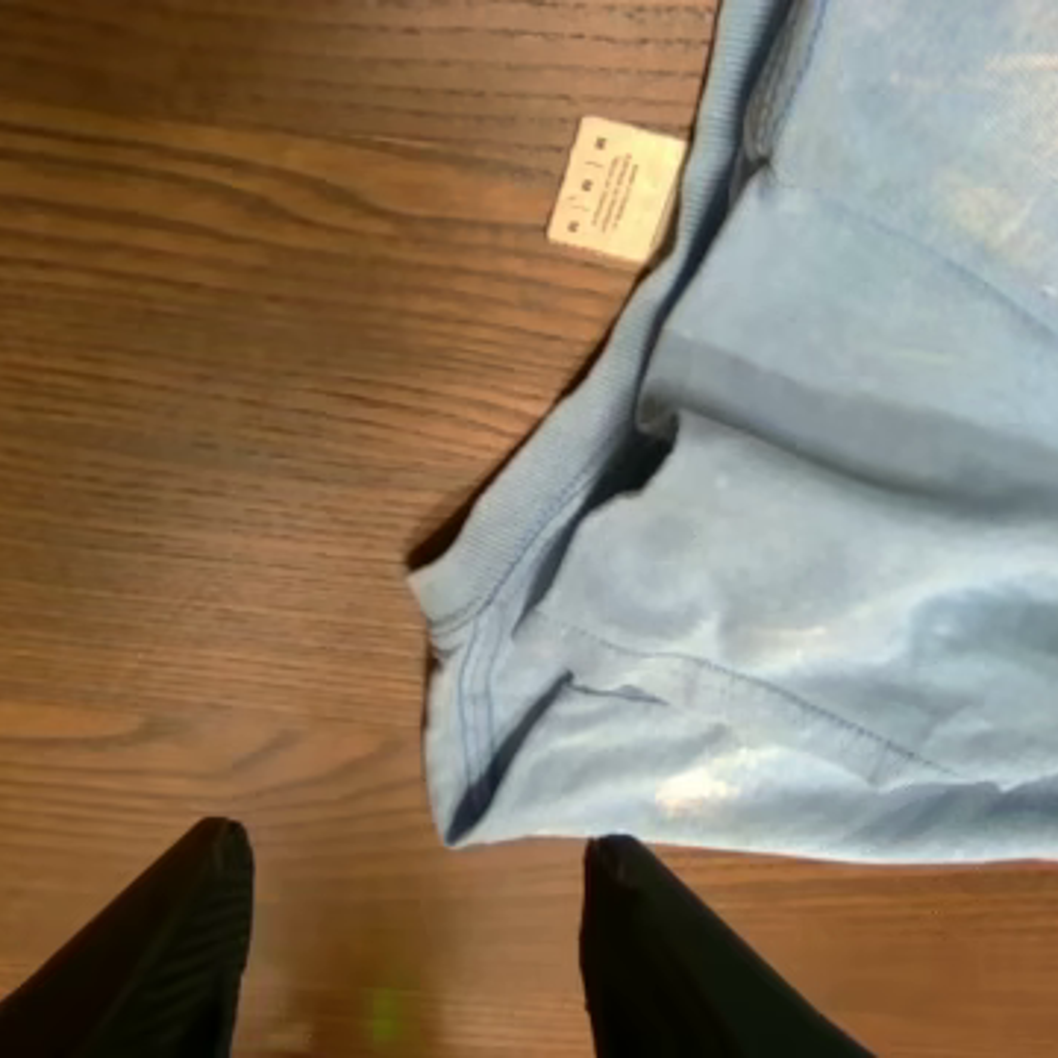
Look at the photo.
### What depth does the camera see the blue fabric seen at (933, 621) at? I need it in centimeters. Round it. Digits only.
26

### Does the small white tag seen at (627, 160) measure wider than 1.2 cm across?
yes

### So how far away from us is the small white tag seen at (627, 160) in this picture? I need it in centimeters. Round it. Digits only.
20

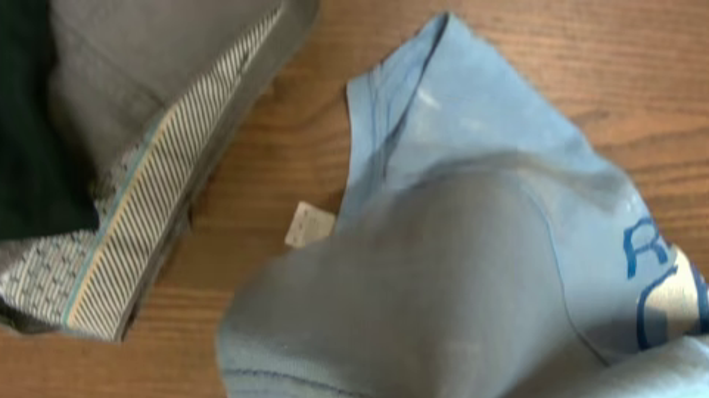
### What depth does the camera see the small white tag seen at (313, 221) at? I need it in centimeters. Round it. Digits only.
28

